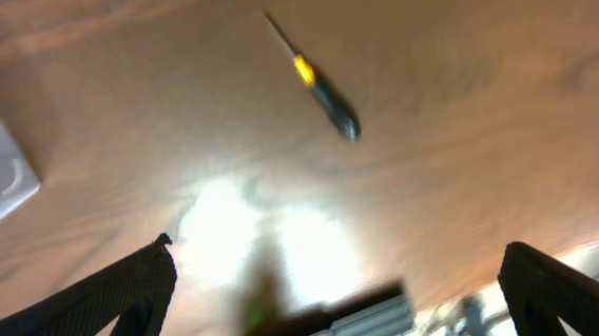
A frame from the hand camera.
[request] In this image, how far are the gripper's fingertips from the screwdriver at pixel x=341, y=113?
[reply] around 26.1 centimetres
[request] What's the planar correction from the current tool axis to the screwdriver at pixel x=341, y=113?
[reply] right: 0.5 centimetres and down: 4.4 centimetres
